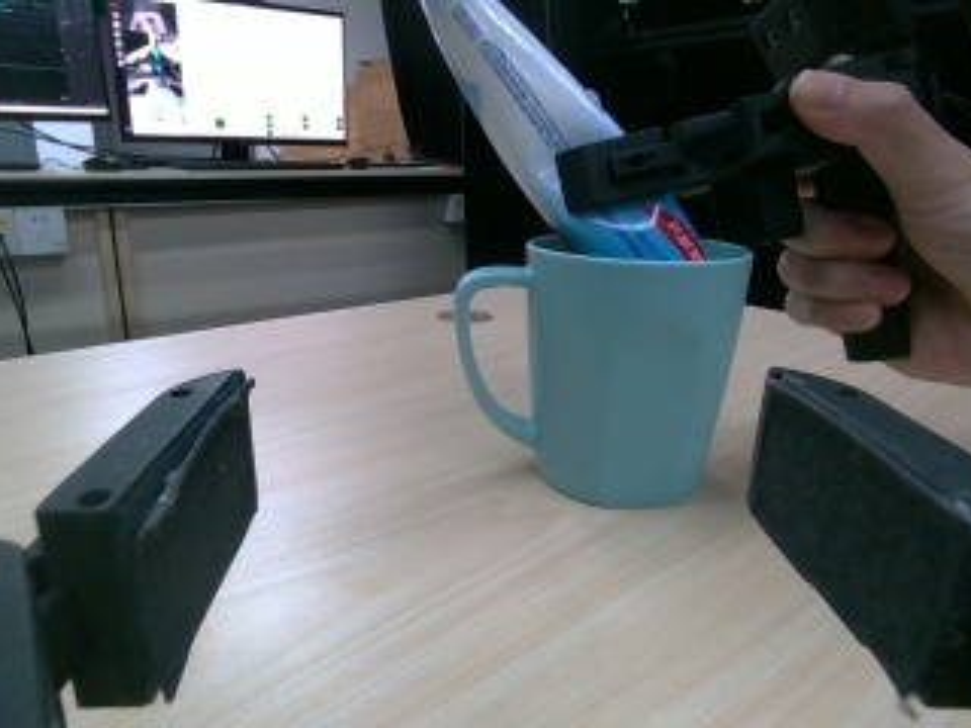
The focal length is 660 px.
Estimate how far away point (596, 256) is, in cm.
25.8
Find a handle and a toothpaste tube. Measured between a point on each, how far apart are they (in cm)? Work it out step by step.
Handle: at (493, 277), depth ≈ 27.2 cm
Toothpaste tube: at (541, 116), depth ≈ 25.8 cm
Gap across the image ≈ 6.4 cm
Depth gap = 27.2 − 25.8 = 1.4 cm
Total distance = √(gap across the image² + depth gap²) = √(6.4² + 1.4²) = 6.6 cm
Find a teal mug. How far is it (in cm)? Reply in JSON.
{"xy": [632, 320], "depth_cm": 23.6}
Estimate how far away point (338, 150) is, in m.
1.893
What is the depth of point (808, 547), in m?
0.087
